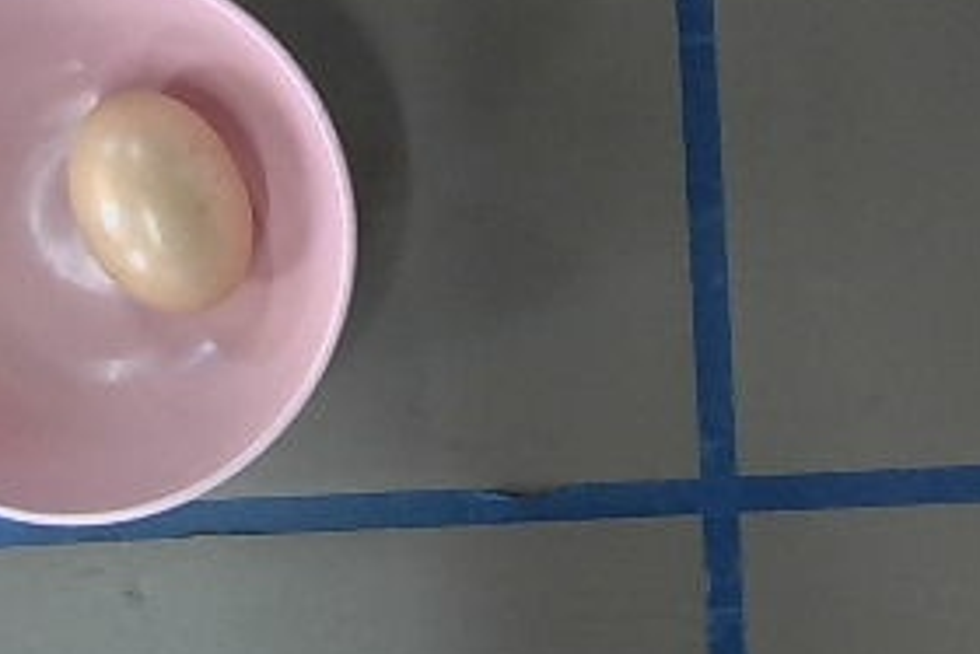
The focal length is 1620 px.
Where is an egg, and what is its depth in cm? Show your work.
Position in the image: (162, 204)
Edge pixels: (109, 100), (211, 303)
Size in the image = sqrt((211 - 109)^2 + (303 - 100)^2) = 227 px
Real size: about 5.7 cm
Depth = focal length * real size / size in the image = 1620 * 5.7 / 227 = 40.7 cm
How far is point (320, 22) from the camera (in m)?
0.432
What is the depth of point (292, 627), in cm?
43.6
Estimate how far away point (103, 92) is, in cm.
42.8
